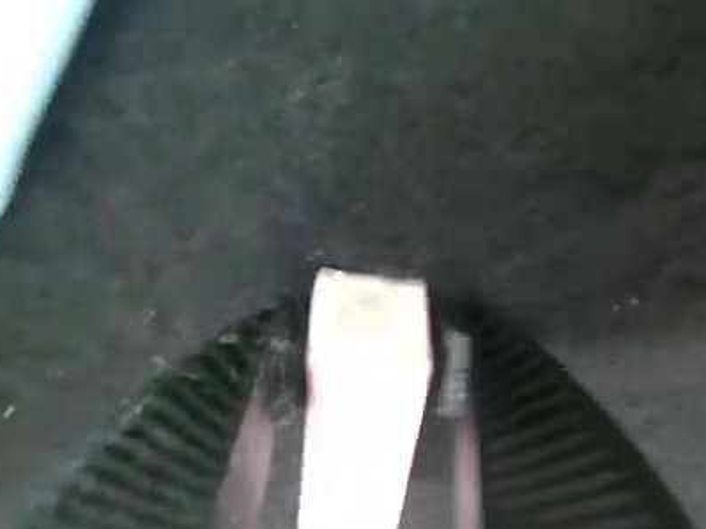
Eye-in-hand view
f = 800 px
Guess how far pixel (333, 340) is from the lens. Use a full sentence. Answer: The distance from the camera to pixel (333, 340) is 115mm.
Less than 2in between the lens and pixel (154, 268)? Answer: no
